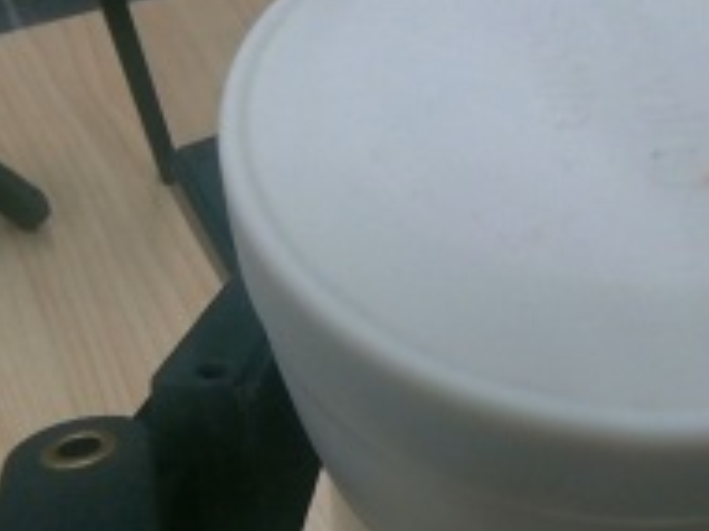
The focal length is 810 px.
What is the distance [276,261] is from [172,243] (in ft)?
1.15

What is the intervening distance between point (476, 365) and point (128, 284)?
0.35 meters

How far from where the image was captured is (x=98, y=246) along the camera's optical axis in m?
0.40

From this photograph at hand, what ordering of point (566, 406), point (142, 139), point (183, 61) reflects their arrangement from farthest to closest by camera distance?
point (142, 139) > point (183, 61) > point (566, 406)

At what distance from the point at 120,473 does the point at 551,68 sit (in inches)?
1.84

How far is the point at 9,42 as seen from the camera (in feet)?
1.68

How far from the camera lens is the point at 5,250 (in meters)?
0.40

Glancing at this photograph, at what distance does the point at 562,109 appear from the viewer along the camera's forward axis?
0.06 meters

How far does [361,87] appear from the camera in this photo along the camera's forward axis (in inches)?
2.45

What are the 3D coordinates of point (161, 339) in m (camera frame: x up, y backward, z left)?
(-0.031, -0.360, 0.079)

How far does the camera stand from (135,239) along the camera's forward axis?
0.40m

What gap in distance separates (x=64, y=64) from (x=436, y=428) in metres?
0.49

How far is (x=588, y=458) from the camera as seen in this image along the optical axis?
46mm

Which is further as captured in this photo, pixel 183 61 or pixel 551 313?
pixel 183 61

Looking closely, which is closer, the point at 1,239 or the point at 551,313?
the point at 551,313

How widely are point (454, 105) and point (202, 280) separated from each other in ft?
1.08

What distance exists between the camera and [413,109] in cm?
6.0

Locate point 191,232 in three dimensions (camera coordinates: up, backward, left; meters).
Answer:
(0.016, -0.399, 0.075)

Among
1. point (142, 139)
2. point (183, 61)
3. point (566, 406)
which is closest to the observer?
point (566, 406)

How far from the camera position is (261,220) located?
5.5cm

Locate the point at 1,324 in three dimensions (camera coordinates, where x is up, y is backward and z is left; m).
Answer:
(-0.025, -0.372, 0.147)

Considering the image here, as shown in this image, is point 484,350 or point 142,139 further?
point 142,139
